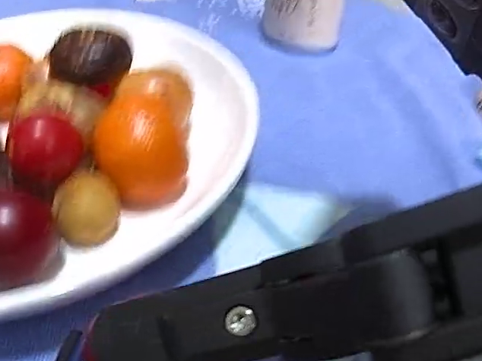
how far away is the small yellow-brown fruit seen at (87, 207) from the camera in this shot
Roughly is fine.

About 0.18 metres

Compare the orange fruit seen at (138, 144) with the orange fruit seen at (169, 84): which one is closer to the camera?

The orange fruit seen at (138, 144)

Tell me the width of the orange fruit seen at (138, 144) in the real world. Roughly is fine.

About 0.04 metres

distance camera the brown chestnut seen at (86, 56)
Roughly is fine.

About 0.21 metres

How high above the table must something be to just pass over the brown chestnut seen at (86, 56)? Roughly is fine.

About 0.06 metres

